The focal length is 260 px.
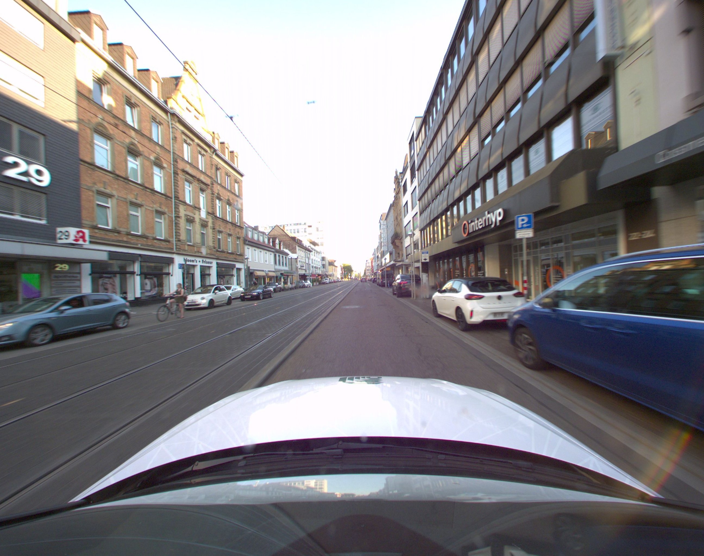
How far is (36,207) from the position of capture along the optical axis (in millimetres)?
13385

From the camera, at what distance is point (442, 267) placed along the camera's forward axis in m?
22.2

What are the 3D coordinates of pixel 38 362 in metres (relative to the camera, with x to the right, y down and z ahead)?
(-6.43, 1.71, 5.32)

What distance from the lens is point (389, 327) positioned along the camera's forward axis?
816cm

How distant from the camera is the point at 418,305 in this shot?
13.9 m

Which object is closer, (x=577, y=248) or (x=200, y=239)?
(x=577, y=248)

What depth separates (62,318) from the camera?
26.3ft

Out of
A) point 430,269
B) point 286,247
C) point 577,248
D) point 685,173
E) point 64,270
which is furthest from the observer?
point 286,247

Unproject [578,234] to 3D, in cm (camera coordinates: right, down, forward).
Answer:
(877, -162, 1041)

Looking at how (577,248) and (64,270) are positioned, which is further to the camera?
(64,270)

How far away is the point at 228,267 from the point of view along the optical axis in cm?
3169

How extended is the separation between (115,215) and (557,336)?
24.0 meters

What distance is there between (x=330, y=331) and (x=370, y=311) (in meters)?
4.53

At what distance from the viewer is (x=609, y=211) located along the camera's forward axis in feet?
22.9

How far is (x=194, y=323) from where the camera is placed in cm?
972

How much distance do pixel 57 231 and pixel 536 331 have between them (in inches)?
849

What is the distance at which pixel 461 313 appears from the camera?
23.6ft

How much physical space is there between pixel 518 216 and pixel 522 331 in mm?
4769

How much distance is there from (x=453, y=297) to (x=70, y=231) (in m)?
19.0

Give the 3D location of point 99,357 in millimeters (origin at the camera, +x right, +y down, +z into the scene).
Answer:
(-5393, 1686, 5525)

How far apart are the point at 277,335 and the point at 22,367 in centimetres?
471

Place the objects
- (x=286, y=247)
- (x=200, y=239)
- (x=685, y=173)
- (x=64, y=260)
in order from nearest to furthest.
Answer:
1. (x=685, y=173)
2. (x=64, y=260)
3. (x=200, y=239)
4. (x=286, y=247)

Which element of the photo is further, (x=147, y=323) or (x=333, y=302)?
(x=333, y=302)
